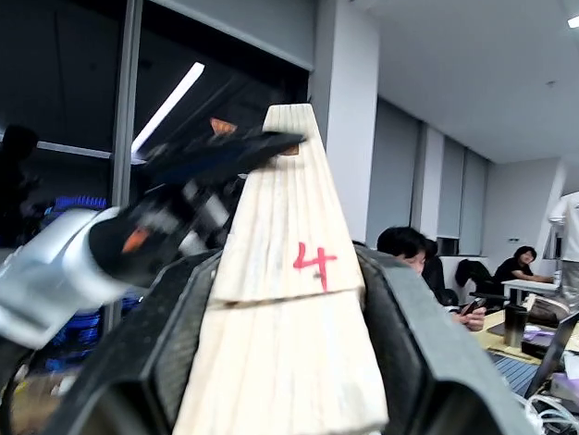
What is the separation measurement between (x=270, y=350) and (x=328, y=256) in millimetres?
33

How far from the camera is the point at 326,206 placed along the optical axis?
111 mm

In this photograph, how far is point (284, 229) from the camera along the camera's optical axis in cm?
9.8

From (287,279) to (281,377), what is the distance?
0.03m

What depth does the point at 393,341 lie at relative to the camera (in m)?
0.06

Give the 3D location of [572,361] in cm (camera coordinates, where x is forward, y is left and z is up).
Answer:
(74.5, -79.5, -40.2)

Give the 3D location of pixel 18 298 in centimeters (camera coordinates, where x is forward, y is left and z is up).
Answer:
(19.7, 19.5, -5.8)

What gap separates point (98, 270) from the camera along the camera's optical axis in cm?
19.3

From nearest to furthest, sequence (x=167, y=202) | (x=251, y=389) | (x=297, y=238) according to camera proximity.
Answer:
(x=251, y=389)
(x=297, y=238)
(x=167, y=202)

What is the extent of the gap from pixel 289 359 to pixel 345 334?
1.5 cm

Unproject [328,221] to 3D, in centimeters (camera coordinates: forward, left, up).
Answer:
(10.2, -1.4, -0.2)

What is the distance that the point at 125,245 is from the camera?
18.5 cm

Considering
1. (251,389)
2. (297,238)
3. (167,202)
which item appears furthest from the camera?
(167,202)

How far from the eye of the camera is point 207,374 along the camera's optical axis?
6.0 centimetres

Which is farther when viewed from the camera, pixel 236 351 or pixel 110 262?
pixel 110 262

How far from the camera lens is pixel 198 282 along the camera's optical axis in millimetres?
73

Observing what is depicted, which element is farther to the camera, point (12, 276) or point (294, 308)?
point (12, 276)

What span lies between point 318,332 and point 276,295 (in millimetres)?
15

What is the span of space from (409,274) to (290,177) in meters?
0.08

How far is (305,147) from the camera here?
0.501ft

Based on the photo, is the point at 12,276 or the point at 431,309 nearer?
the point at 431,309

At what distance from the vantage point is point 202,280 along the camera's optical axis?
0.07m

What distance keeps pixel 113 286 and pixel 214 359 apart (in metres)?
0.17
